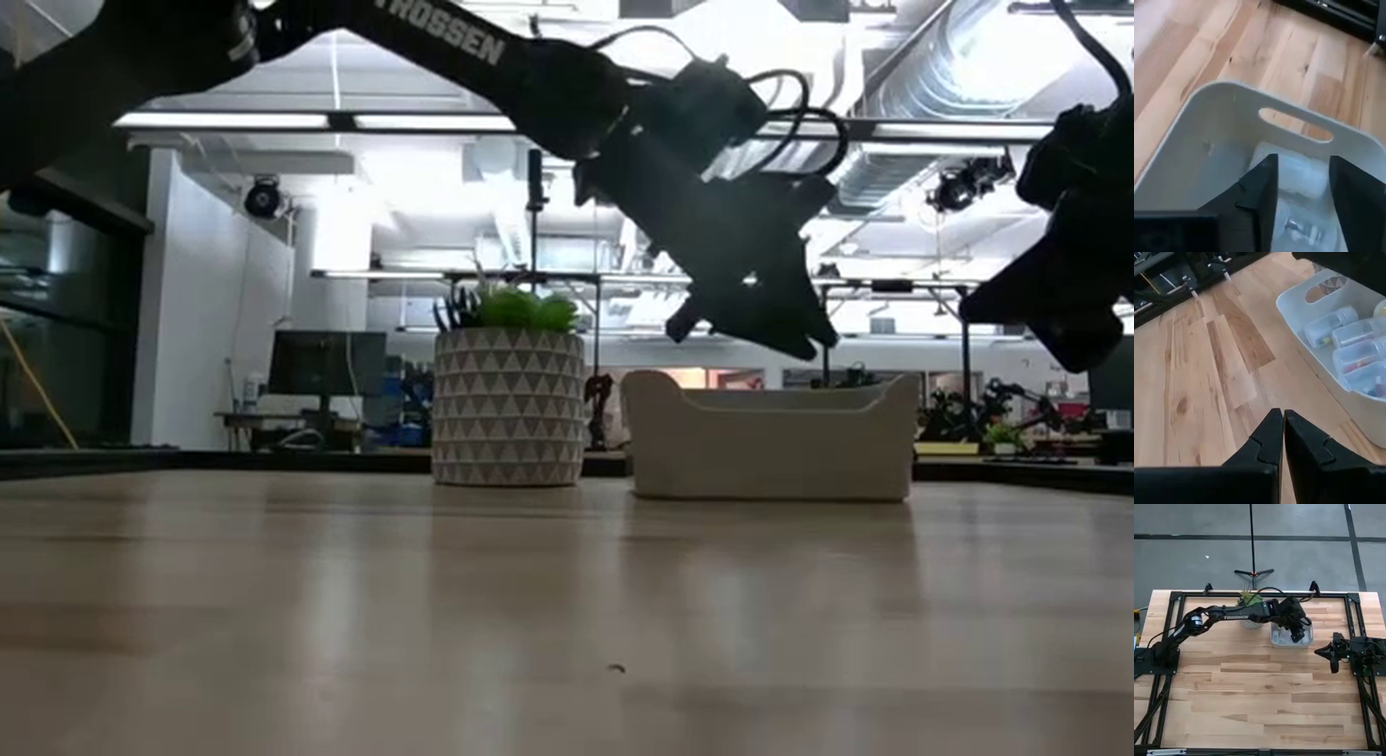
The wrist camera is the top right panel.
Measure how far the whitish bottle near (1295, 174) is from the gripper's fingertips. From the fingertips, the distance to the whitish bottle near (1295, 174) comes to 8.1cm.
